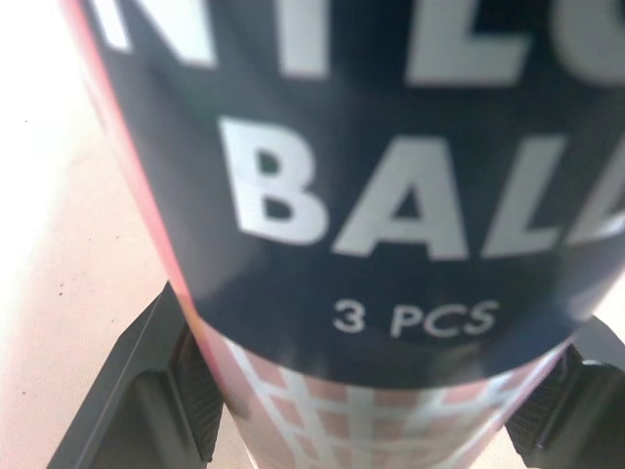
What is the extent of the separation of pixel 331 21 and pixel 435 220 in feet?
0.095

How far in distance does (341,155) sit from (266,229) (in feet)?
0.059

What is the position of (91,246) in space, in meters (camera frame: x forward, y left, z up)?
(0.132, 0.077, -0.004)

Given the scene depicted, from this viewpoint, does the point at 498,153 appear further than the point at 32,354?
No

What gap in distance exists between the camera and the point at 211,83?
0.163 feet

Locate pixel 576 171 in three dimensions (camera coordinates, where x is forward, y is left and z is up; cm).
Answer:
(5.2, -3.6, 0.9)

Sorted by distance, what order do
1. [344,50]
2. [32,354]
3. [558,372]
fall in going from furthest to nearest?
[32,354] > [558,372] > [344,50]

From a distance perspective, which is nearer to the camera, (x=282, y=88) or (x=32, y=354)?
(x=282, y=88)

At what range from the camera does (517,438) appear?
0.076 m

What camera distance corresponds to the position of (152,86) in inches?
2.11

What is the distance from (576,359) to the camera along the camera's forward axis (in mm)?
66

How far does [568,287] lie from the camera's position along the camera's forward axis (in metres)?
0.067

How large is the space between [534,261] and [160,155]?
0.062 metres

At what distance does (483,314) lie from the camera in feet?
0.219

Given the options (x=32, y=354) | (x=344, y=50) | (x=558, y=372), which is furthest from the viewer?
(x=32, y=354)

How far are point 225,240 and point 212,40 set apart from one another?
0.032m

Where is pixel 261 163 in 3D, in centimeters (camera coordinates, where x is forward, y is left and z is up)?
(5.4, 0.7, 1.0)

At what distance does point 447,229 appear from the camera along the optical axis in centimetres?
5.5

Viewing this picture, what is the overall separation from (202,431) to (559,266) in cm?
7.1

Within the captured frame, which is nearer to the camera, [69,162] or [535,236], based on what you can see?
[535,236]

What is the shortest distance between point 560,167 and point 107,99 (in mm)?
68

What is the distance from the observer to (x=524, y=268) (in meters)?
0.061

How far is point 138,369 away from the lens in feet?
0.207
